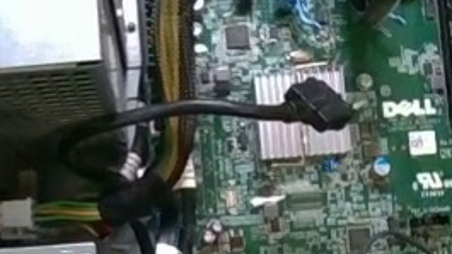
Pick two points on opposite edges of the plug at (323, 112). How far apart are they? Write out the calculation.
True size: about 2.4 cm
Opposite edges: (295, 85), (339, 128)
Size in pixels = sqrt((339 - 295)^2 + (128 - 85)^2) = 62 px
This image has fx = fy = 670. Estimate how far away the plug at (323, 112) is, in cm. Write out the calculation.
Distance = focal length * true size / size in pixels = 670 * 2.4 / 62 = 25.9 cm
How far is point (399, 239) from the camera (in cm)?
32.9
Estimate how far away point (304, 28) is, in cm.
33.7
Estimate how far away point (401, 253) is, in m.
0.330
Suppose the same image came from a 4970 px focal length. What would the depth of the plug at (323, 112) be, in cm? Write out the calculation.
Distance = focal length * true size / size in pixels = 4970 * 2.4 / 62 = 192.4 cm
